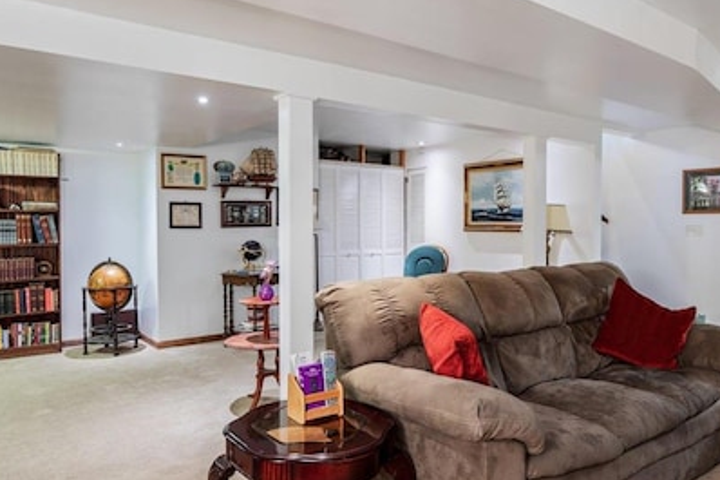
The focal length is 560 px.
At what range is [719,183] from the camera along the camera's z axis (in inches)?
216

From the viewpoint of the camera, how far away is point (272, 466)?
1.68 metres

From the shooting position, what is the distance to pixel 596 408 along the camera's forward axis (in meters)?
2.36

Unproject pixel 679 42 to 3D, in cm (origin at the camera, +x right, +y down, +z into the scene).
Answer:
(171, -105, 295)

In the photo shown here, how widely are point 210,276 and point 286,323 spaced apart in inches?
118

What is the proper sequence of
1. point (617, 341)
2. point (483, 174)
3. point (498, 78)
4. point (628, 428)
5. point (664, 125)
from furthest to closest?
1. point (483, 174)
2. point (664, 125)
3. point (498, 78)
4. point (617, 341)
5. point (628, 428)

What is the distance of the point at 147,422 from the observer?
11.7 ft

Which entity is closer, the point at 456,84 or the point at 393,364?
the point at 393,364

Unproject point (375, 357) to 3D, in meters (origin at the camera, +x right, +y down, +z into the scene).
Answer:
(0.07, 0.49, 2.35)

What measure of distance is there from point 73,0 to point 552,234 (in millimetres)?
4911

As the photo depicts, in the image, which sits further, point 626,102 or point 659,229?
point 659,229

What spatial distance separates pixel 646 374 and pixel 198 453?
2.44 metres

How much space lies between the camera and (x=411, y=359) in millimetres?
2386

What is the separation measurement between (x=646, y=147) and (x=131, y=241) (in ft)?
18.6

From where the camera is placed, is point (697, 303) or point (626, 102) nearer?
point (626, 102)

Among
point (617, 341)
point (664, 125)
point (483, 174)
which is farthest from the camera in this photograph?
point (483, 174)

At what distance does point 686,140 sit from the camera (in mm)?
5650

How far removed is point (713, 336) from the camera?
3025 mm

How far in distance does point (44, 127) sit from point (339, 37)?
302 cm

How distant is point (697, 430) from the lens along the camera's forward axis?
2598mm

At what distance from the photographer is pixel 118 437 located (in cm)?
334

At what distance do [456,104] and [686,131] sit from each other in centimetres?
299

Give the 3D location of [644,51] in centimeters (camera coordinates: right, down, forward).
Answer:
(143, -94, 277)
